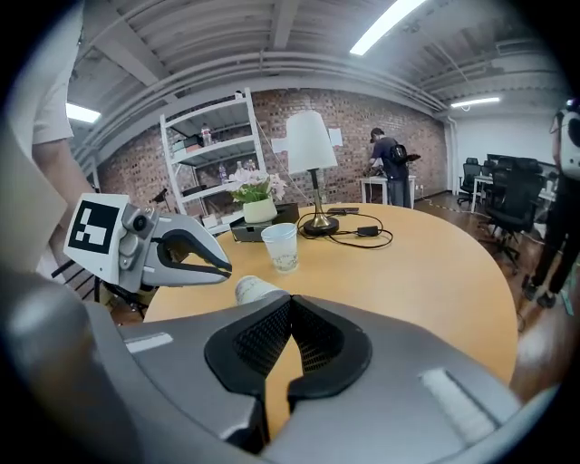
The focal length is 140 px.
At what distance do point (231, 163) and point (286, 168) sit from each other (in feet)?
2.618

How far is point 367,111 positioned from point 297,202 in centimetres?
217.3

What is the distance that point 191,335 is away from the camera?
42 millimetres

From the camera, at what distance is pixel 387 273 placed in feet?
0.747

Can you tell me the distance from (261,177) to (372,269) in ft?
1.443

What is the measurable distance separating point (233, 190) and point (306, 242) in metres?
0.305

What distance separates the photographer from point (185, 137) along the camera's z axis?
4.784ft

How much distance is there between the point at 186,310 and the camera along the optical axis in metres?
0.222

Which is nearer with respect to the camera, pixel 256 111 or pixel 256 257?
pixel 256 257

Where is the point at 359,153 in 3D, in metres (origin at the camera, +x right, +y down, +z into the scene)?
(1.172, -1.309, 2.067)

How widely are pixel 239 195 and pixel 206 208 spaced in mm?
1759

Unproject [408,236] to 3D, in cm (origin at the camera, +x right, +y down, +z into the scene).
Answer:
(33.0, 2.3, 31.9)

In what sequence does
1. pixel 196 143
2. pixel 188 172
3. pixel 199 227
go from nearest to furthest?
pixel 199 227 → pixel 196 143 → pixel 188 172

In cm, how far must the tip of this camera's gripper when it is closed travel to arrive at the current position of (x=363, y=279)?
19.3

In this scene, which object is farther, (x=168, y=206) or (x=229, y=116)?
(x=168, y=206)

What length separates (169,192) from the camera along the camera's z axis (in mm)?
1625

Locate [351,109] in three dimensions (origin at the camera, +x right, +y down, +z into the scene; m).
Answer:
(1.012, -2.047, 1.785)

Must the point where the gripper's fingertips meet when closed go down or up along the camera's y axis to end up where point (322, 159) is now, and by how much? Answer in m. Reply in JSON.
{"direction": "up", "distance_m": 0.242}

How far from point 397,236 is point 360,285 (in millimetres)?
231

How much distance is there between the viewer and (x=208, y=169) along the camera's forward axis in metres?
1.682

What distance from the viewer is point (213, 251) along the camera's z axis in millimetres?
150

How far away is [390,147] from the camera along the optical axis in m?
1.412

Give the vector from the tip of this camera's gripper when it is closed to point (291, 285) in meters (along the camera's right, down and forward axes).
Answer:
(0.006, 0.060, 0.151)

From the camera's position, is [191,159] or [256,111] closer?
[191,159]

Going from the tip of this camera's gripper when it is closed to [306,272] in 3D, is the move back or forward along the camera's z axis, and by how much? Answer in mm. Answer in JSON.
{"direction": "forward", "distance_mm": 180}

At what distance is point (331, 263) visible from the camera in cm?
29.9

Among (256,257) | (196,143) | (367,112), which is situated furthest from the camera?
(367,112)
